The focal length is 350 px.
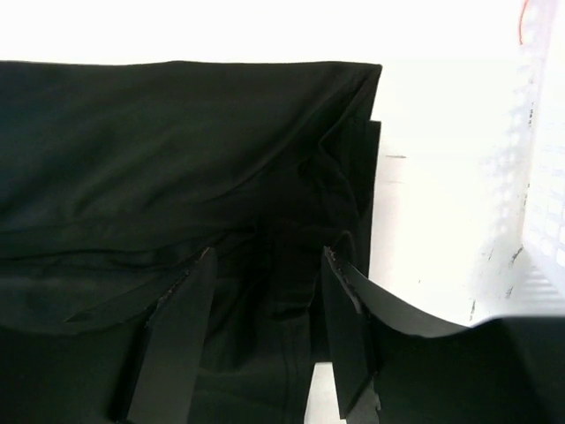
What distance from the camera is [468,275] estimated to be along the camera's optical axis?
21.0 cm

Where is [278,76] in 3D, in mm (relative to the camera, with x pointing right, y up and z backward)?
(-2, 72, -176)

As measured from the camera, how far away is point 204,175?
0.18m

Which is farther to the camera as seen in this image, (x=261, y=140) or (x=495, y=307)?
(x=495, y=307)

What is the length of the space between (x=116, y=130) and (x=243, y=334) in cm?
13.2

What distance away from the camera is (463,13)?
0.17m

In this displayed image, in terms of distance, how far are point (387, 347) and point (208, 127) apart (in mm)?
150

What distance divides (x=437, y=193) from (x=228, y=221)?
4.70 inches

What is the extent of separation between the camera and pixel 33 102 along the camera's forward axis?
0.568 ft

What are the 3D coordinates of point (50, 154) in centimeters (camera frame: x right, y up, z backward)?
(-12.2, 3.3, -18.0)

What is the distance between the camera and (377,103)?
183 mm

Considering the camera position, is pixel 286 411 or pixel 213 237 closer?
pixel 213 237

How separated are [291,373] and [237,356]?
0.04 m

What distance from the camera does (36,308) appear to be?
0.635ft

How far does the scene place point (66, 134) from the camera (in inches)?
7.02

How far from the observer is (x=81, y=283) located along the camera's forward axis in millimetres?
193

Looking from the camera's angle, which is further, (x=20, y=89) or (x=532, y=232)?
(x=532, y=232)

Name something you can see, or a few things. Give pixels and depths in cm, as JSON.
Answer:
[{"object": "basket", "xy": [543, 177], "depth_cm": 19.2}]
